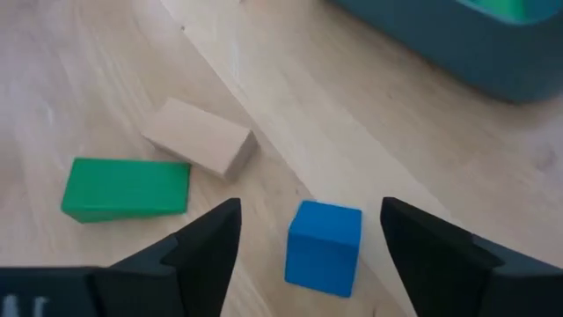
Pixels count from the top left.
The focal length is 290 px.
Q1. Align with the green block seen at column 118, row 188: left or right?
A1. left

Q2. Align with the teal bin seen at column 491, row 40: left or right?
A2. right

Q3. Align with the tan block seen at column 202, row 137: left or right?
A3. left

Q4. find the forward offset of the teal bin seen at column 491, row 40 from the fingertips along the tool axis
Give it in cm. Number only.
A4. 3.6

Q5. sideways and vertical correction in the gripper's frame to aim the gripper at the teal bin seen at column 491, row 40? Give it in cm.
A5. right: 7.9; up: 6.1

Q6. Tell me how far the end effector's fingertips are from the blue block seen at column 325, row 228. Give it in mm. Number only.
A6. 14

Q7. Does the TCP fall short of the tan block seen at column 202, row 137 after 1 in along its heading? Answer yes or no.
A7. Yes

